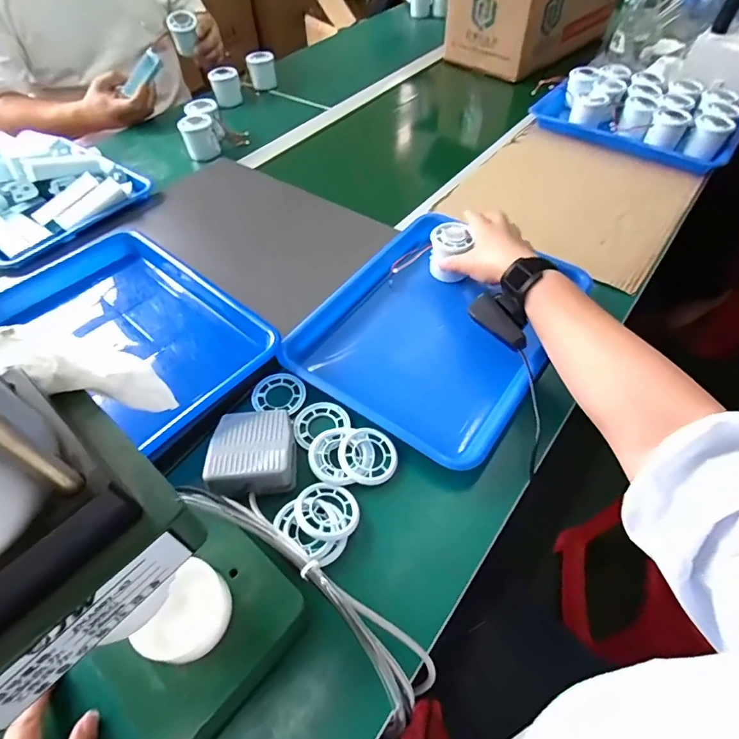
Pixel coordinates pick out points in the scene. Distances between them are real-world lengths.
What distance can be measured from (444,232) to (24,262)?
588 mm

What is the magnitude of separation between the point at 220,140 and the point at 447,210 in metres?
0.459

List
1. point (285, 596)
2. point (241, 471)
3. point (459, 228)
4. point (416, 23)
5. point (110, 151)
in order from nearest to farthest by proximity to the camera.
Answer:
1. point (285, 596)
2. point (241, 471)
3. point (459, 228)
4. point (110, 151)
5. point (416, 23)

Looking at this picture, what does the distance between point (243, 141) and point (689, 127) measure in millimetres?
786

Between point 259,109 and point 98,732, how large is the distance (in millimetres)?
1088

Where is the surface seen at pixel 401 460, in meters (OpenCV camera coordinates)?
(0.032, 0.089, 0.438)

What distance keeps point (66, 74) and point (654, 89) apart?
123.2 cm

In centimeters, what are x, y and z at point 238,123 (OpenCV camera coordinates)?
(-27.9, -52.5, 95.4)

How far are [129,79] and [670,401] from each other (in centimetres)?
111.5

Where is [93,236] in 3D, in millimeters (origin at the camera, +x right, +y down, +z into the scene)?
(-413, -199, 670)

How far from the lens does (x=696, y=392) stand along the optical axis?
354mm

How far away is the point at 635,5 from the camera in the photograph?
0.918 meters

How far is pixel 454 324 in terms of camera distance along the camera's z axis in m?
0.591

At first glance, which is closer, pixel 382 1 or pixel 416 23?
pixel 416 23

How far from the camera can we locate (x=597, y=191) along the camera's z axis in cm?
71.4

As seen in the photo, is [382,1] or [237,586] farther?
[382,1]

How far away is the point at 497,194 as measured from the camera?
2.381 ft

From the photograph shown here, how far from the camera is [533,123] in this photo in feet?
2.843

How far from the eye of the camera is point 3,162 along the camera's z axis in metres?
0.670

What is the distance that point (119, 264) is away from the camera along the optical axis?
601mm

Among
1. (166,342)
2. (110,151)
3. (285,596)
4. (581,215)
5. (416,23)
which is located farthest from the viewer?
(416,23)

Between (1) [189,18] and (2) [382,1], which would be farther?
(2) [382,1]

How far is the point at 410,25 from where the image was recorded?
1.331 m
